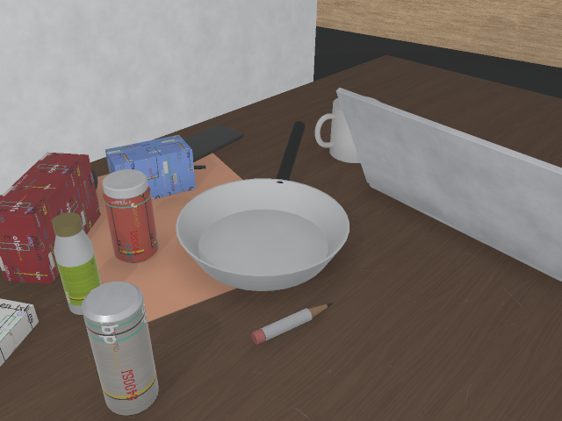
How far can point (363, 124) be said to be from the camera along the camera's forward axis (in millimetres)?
768

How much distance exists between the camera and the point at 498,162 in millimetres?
611

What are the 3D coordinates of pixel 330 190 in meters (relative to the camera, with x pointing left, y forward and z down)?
(-0.084, 0.897, -0.034)

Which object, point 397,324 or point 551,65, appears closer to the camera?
point 397,324

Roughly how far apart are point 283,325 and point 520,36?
363.3 cm

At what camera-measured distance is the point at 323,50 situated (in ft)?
12.466

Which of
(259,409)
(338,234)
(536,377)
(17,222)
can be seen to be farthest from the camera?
(338,234)

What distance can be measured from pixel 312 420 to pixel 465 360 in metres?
0.191

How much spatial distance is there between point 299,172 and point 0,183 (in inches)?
26.81

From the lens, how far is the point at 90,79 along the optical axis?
1216mm

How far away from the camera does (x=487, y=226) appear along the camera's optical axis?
0.734 meters

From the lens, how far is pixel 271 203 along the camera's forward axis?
0.834 m

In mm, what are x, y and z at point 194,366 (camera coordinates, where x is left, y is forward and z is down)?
(94, 576, 170)

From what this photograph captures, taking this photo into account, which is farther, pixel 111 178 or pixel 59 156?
pixel 59 156

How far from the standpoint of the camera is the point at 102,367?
0.486 metres

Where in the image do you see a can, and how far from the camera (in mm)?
(121, 346), 469 mm

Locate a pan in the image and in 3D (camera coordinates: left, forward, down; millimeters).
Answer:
(263, 229), at (26, 788, 28)

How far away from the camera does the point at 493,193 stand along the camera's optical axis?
2.182 feet

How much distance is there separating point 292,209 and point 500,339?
35.2 centimetres
